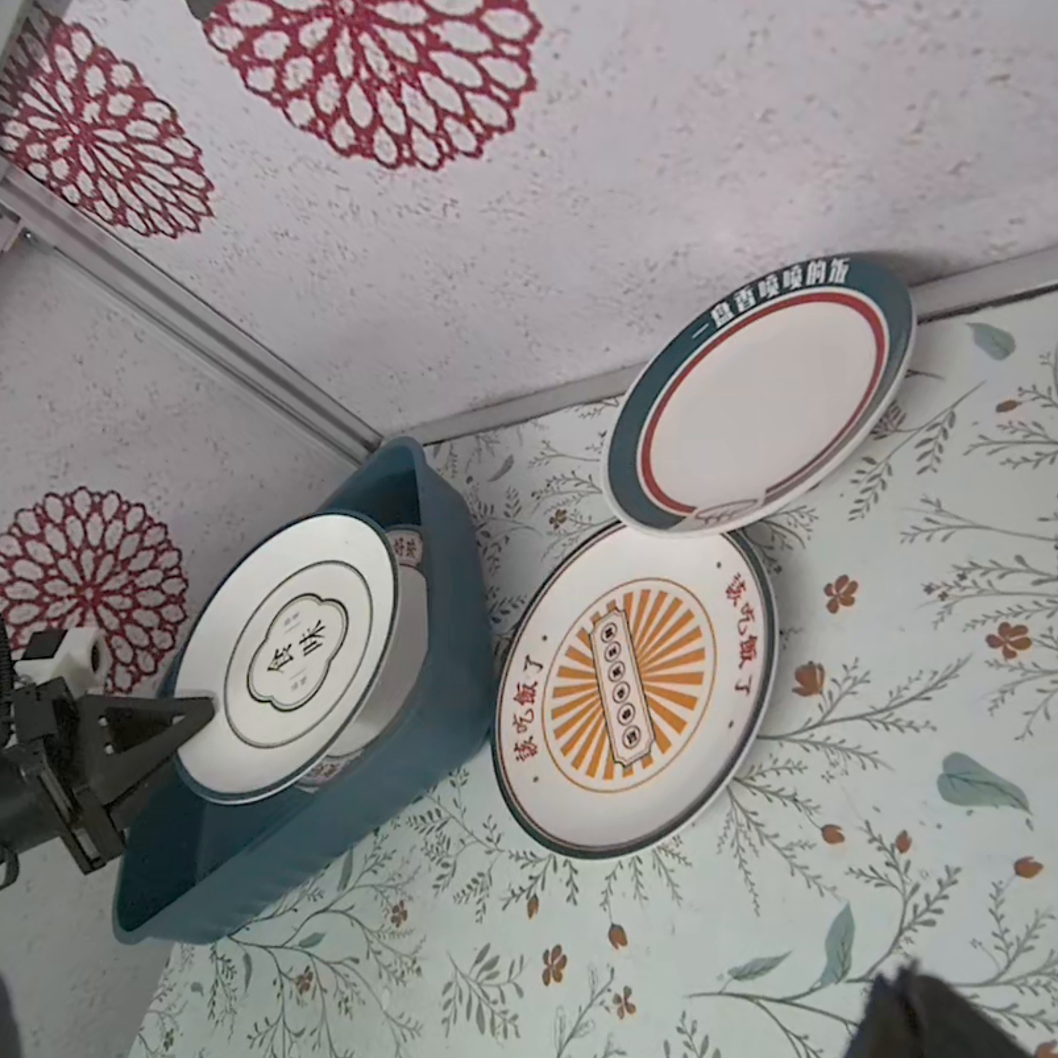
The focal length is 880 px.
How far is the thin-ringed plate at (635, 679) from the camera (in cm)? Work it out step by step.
Real size ≈ 16.4 cm
Edge pixels: (613, 855), (653, 533)
Size in the image = √((653 − 613)² + (855 − 533)²) = 324 px
Distance = focal length × real size / size in the image = 880 × 16.4 / 324 = 44.5 cm
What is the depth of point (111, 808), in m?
0.514
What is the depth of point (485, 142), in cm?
51.3
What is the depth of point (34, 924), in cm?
70.6
